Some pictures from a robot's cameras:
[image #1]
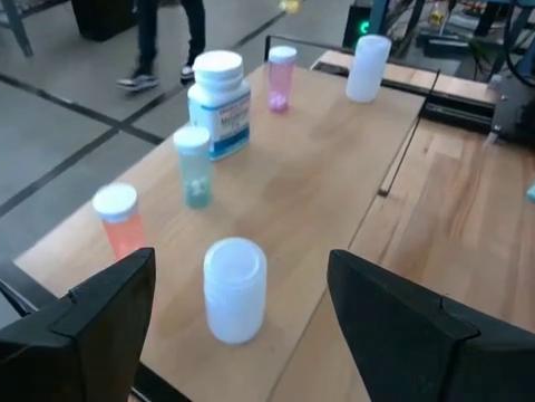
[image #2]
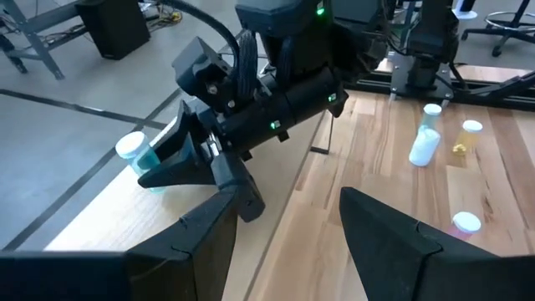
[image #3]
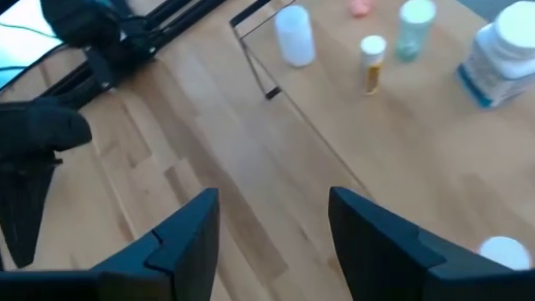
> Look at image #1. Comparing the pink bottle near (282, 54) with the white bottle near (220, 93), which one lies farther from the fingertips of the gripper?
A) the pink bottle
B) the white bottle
A) the pink bottle
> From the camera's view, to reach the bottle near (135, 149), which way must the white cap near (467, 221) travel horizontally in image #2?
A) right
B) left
B) left
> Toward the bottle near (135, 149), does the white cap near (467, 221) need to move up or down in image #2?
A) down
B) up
B) up
